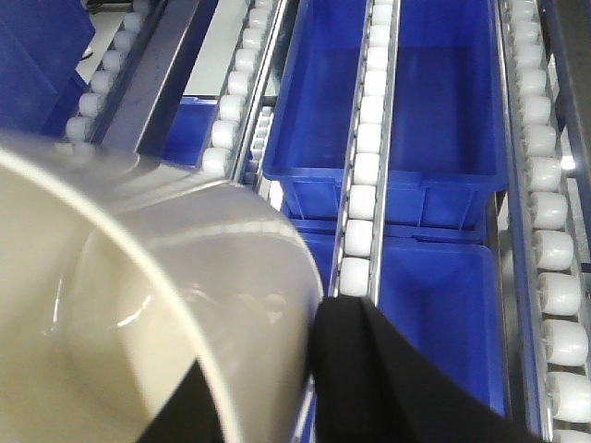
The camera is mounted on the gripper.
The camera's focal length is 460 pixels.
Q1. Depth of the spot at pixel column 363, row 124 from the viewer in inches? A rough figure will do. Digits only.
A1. 18

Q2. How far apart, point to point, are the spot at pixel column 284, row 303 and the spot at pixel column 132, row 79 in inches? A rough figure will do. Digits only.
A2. 18

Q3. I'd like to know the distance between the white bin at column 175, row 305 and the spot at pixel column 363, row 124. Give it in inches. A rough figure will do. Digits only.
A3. 16

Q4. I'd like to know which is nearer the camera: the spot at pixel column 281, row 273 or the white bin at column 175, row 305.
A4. white bin at column 175, row 305

